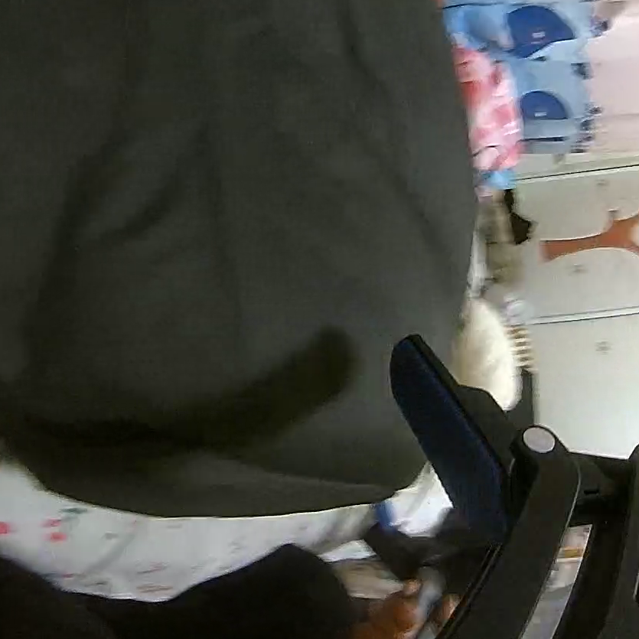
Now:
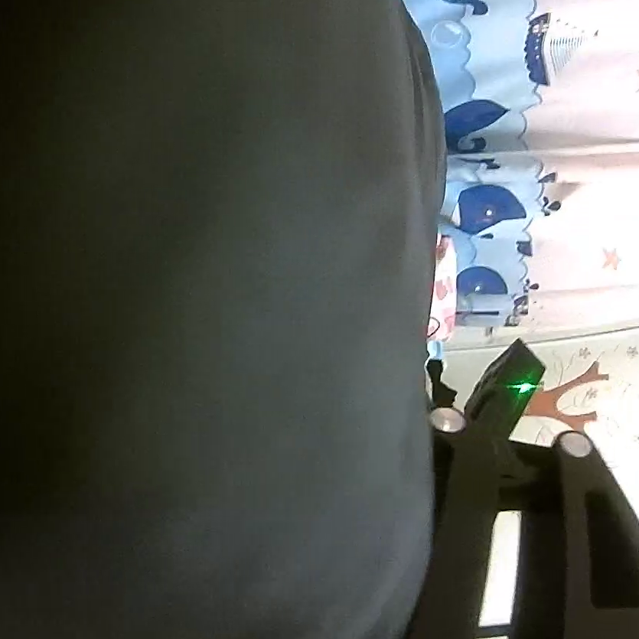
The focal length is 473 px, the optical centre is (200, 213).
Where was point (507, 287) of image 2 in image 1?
[569, 112]
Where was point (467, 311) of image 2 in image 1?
[532, 137]
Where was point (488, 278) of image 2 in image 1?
[548, 104]
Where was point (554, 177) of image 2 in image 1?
out of view
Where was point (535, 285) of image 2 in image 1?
[597, 108]
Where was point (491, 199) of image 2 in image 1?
[538, 21]
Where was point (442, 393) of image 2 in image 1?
[519, 226]
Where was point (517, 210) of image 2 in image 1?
[567, 31]
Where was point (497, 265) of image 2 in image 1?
[555, 89]
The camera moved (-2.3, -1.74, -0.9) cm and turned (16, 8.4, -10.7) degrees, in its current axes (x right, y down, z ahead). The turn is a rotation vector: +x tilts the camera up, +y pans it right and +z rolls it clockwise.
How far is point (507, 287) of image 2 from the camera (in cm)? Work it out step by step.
In image 1: (569, 112)
Lens distortion: too large to triangulate
Depth ~ 143.9 cm
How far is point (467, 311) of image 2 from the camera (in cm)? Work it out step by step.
In image 1: (532, 137)
Lens distortion: too large to triangulate
Depth ~ 157.8 cm
